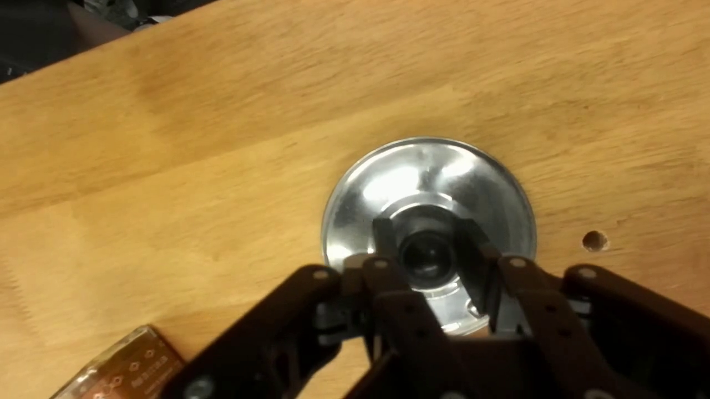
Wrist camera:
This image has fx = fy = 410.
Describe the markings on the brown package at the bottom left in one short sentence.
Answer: It has small, light-coloured decorative shapes on a brown background.
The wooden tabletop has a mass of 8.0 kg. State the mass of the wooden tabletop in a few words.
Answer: 8.0 kg
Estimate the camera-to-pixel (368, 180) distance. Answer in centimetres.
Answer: 17.9 cm.
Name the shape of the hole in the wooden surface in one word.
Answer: Round
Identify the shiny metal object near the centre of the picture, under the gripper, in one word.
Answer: Lid
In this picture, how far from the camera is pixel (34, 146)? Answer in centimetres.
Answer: 21.6 cm.
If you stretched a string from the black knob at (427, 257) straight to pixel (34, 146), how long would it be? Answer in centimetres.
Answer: 21.3 cm.
